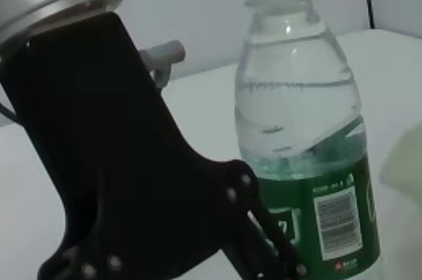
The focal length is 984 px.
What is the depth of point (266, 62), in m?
0.44
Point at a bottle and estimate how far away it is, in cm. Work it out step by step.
Position in the image: (303, 148)
Edge pixels: (242, 156), (365, 134)
Size in the image = sqrt((365 - 242)^2 + (156 - 134)^2) = 125 px
Actual size: about 5.8 cm
Depth = focal length * actual size / size in the image = 984 * 5.8 / 125 = 45.7 cm
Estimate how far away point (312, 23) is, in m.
0.44
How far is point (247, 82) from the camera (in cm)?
44.6
